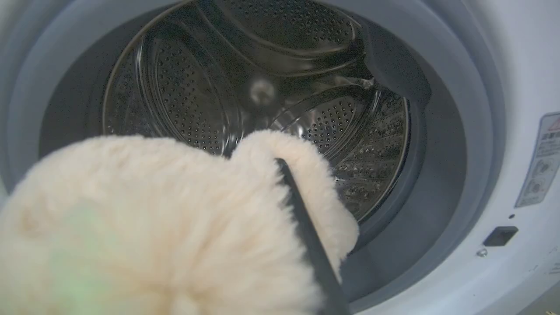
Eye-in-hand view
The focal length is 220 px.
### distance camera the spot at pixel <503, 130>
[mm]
~110 millimetres.

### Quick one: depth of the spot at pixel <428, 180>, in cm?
~19.9 centimetres.

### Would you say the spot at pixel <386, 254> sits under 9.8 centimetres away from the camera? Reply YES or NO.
NO.

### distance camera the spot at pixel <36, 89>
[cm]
~9.2 centimetres.

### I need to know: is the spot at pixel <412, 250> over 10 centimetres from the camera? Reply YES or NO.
YES.

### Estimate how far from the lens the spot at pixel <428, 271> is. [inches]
~7.0 inches.

